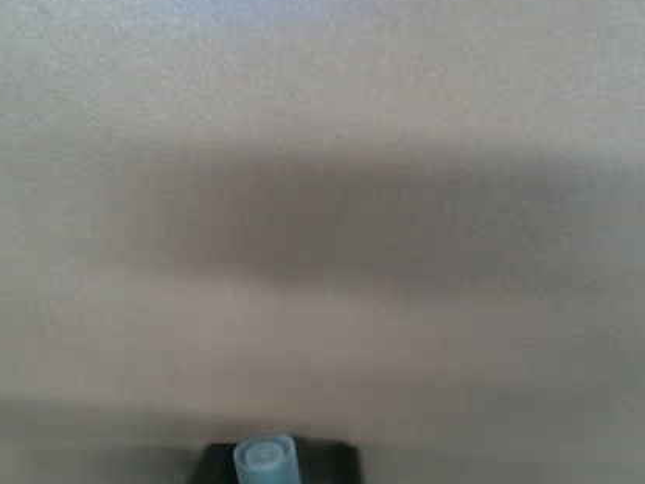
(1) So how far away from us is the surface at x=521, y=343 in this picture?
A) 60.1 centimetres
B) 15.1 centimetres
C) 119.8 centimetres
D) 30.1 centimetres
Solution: B)
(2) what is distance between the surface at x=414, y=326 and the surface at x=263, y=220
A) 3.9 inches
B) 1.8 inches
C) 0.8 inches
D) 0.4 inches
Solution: B)
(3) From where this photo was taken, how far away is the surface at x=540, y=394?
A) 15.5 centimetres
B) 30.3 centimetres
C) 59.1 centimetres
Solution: A)
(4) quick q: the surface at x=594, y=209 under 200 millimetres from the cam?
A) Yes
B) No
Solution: A)
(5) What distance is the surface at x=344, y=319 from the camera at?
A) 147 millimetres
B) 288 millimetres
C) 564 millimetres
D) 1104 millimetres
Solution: A)
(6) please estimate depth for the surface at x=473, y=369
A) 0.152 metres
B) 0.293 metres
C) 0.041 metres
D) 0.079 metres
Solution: A)
